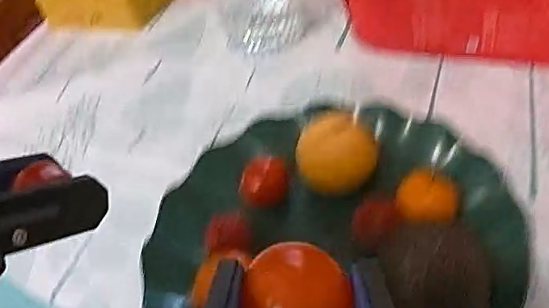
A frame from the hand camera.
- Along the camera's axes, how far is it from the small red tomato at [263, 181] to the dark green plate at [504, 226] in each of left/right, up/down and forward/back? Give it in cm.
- right: 15.0 centimetres, down: 2.5 centimetres, back: 5.1 centimetres
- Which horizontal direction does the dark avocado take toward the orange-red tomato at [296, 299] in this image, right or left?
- left
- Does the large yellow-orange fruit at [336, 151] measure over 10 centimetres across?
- nope
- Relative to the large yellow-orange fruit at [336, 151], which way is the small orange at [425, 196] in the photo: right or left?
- right
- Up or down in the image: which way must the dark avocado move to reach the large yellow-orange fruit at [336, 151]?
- up
